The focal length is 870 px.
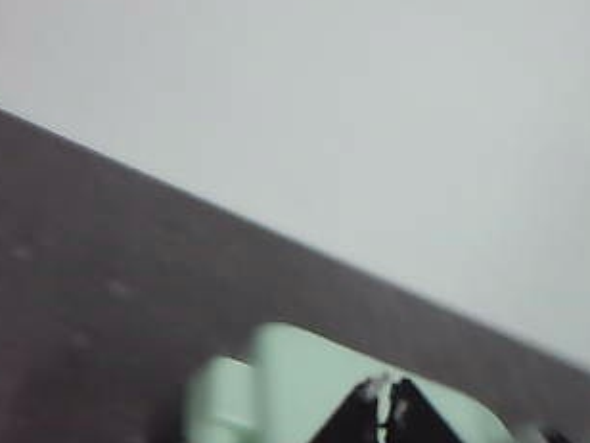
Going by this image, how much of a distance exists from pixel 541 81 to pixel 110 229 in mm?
395

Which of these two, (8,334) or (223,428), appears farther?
(8,334)

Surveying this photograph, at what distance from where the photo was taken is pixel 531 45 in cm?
74.8

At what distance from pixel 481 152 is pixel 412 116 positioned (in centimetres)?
7.8

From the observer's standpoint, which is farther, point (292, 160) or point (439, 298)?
point (439, 298)

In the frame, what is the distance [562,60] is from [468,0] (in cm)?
10.7

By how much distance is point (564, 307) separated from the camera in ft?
2.899

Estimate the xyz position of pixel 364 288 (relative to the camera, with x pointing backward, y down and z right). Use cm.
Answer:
(-79.1, 6.1, 6.4)

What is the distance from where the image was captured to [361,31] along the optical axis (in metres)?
0.726

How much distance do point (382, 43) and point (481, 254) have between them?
0.241 metres

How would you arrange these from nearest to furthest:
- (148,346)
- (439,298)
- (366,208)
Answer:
(148,346), (366,208), (439,298)

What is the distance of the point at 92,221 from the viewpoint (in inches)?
25.46

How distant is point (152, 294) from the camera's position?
60.4cm

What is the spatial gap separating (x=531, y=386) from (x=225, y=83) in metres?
0.390

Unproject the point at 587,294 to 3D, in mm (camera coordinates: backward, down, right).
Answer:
(-879, 76, 302)

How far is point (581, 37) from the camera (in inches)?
29.46

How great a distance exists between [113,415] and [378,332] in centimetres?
29.4

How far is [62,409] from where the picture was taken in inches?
18.45

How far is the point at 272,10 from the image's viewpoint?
71.0 centimetres

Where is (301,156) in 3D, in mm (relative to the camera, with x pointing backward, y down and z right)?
(-773, -58, 6)

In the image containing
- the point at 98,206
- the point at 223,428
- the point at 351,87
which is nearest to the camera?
the point at 223,428

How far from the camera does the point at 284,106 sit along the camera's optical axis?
0.749 meters

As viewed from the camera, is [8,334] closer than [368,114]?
Yes
